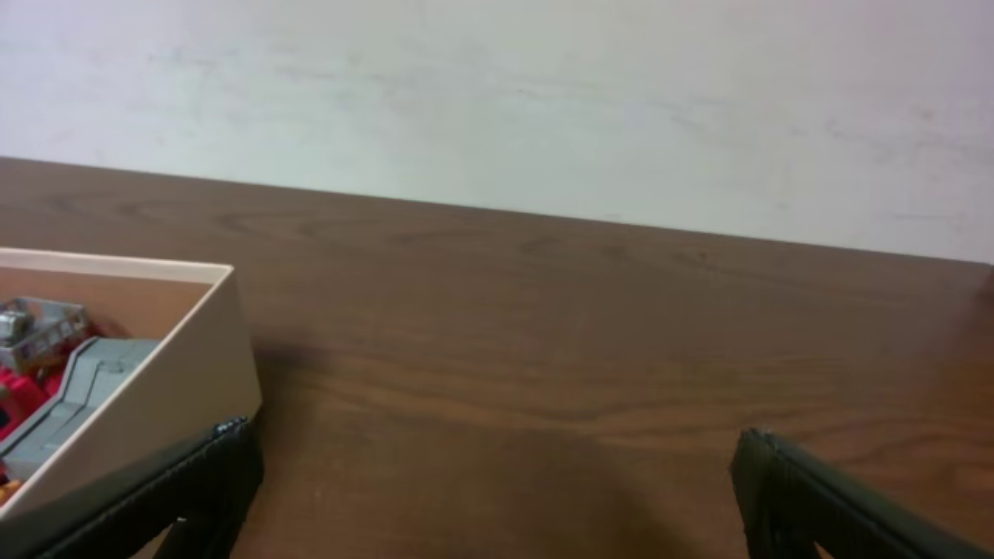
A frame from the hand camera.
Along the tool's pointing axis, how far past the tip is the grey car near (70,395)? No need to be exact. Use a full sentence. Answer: Along where the gripper points, the separation between its tips and the grey car near (70,395) is 11 cm.
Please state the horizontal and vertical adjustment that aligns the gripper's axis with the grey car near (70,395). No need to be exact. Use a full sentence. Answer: In the gripper's own frame, pointing the fingers straight at the grey car near (70,395) calls for a shift of 19 cm to the left and 7 cm down.
